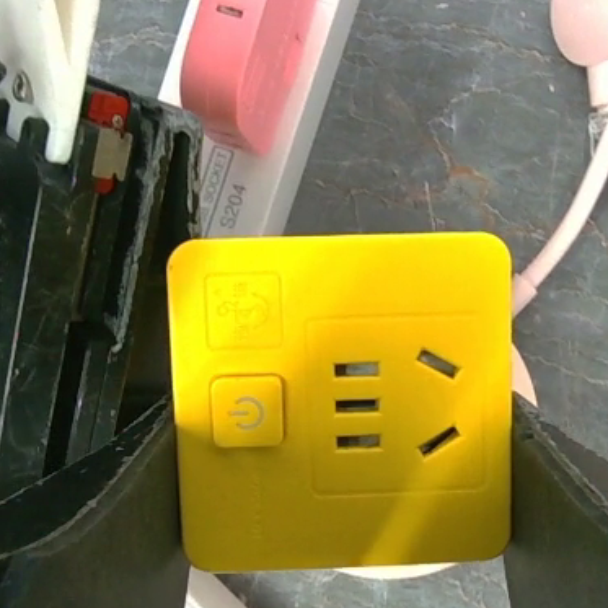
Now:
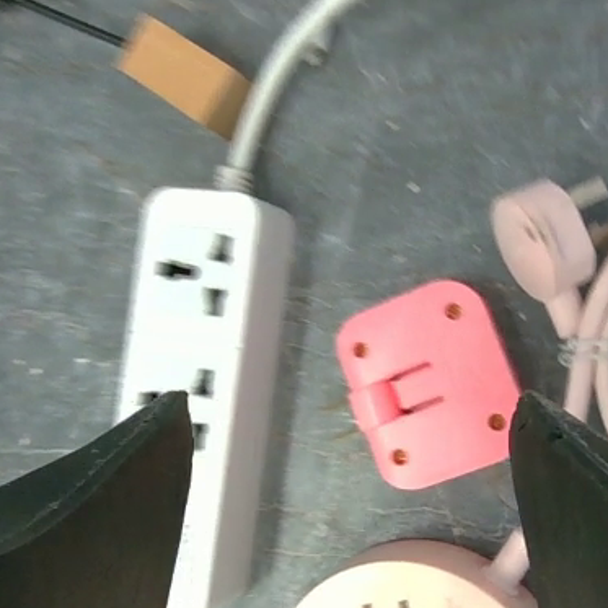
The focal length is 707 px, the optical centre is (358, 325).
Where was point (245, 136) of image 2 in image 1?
out of view
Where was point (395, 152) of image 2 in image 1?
out of view
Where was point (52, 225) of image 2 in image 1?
out of view
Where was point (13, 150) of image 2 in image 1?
out of view
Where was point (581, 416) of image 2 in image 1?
[603, 176]
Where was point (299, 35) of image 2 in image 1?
out of view
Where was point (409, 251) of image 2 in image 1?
[455, 1]
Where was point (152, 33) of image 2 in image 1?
out of view
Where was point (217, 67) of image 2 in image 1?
out of view
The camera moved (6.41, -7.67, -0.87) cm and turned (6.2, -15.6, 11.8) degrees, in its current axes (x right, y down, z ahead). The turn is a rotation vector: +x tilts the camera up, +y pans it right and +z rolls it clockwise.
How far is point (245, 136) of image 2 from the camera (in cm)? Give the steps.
Same point in image 1: out of view, so can't triangulate
Estimated depth ≈ 27.7 cm
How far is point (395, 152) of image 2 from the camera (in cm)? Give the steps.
Same point in image 1: out of view, so can't triangulate
Estimated depth ≈ 26.8 cm
